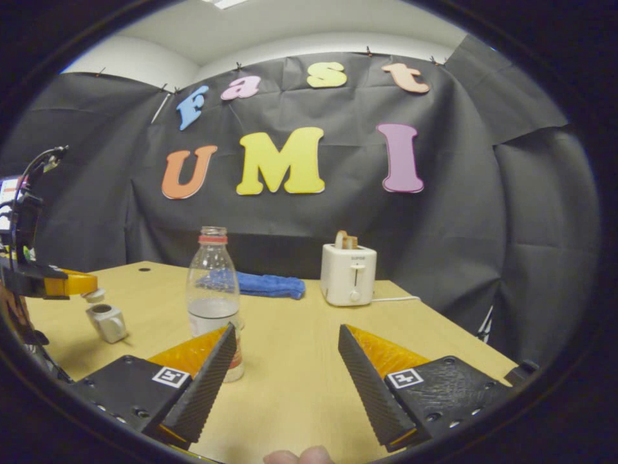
Straight-line distance, the spot at (301, 207) to the wooden table near (296, 361): 0.542 m.
The distance between the lens and the wooden table near (296, 361) is 0.250 m.
The estimated depth of the spot at (322, 348) from the camera is 0.291 m.
